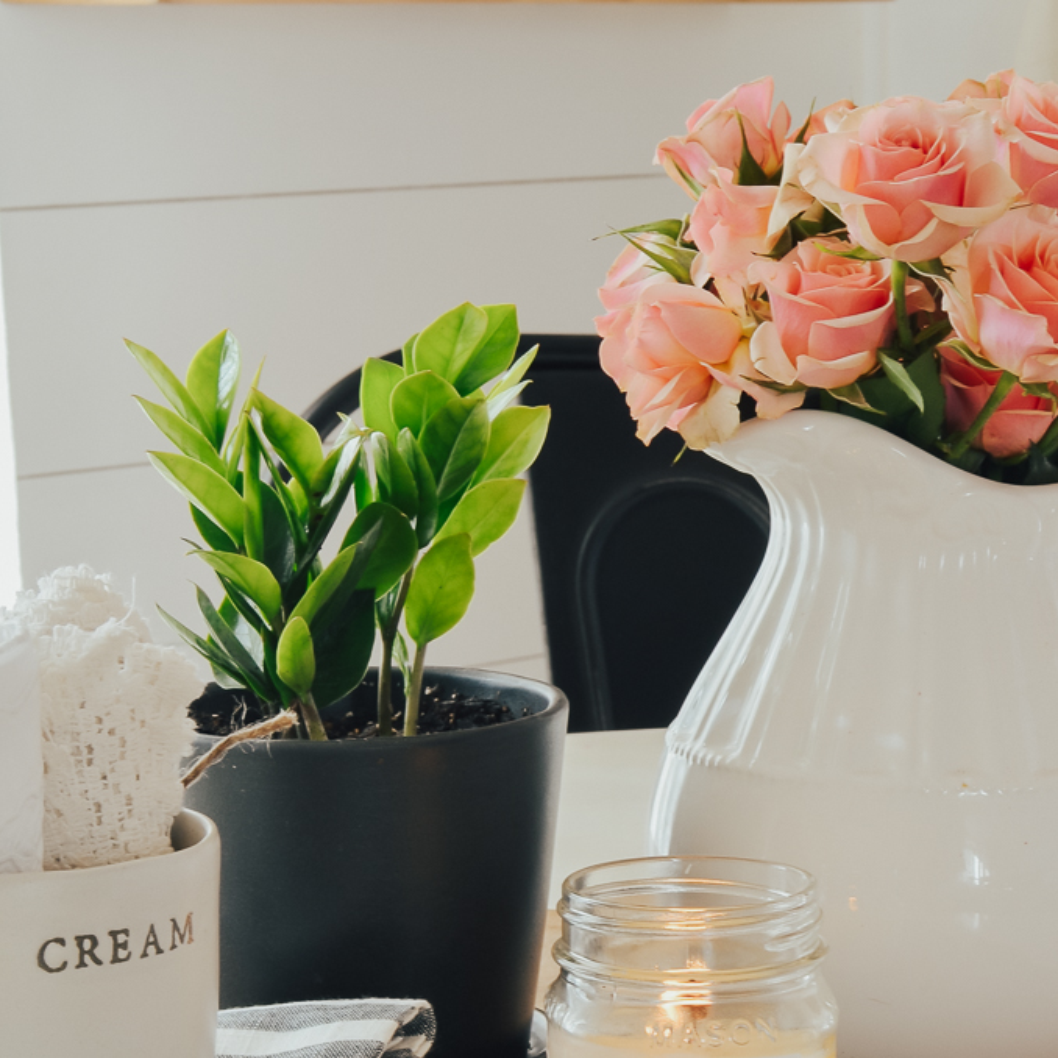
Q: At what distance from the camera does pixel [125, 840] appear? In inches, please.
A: 26.7
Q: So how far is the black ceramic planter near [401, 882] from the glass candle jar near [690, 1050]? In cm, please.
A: 12.5
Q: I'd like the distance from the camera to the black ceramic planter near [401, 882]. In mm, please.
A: 793
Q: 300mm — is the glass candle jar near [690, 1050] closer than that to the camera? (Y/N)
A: N
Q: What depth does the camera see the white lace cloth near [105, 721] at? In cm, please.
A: 67.0
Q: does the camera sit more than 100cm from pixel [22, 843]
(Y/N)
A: N
